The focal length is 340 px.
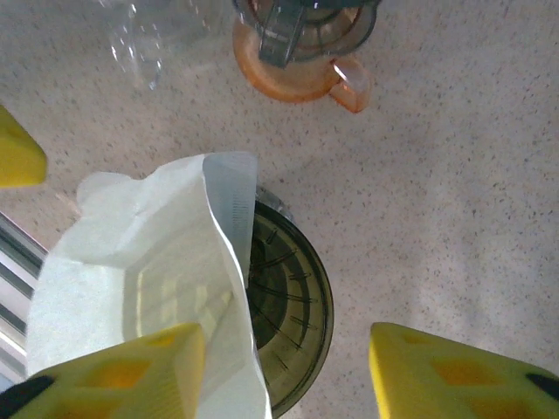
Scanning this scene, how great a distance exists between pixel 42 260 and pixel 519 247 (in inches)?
17.39

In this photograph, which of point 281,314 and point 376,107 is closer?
point 281,314

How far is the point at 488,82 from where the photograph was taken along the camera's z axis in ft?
1.012

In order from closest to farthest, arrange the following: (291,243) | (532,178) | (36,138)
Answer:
(291,243) → (36,138) → (532,178)

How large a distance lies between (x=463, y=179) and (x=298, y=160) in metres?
0.154

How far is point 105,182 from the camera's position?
0.105 meters

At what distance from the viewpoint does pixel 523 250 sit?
32.2 centimetres

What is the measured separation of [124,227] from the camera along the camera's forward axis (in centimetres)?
12.0

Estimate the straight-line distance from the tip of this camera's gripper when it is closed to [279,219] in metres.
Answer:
0.056

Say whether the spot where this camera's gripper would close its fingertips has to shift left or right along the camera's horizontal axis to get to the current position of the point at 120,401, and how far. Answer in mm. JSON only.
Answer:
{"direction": "left", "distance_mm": 28}

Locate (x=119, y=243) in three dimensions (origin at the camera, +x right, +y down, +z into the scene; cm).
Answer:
(-5.8, 1.1, 12.3)

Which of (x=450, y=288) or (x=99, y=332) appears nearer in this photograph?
(x=99, y=332)

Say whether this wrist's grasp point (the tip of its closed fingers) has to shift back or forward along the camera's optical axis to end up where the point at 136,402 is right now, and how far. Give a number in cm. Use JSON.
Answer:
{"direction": "back", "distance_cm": 3.7}

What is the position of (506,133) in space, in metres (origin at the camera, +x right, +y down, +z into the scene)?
(0.208, -0.073, 0.313)

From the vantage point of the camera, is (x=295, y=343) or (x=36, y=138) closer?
(x=295, y=343)

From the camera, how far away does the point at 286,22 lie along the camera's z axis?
0.150 m

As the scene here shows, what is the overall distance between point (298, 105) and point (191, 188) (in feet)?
0.691

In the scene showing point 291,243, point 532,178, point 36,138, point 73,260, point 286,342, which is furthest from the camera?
point 532,178

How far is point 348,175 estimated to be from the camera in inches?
12.20

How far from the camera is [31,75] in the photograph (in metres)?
0.292

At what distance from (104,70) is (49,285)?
0.248 meters

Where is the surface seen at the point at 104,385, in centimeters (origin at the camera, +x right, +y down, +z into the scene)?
(-3.7, 3.6, 7.0)

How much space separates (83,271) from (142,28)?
0.838 ft

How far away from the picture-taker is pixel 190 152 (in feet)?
0.994

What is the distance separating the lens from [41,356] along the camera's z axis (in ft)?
0.365

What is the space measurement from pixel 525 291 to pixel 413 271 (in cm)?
11.3

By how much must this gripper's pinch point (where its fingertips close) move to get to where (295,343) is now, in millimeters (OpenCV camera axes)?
(6, 26, 66)
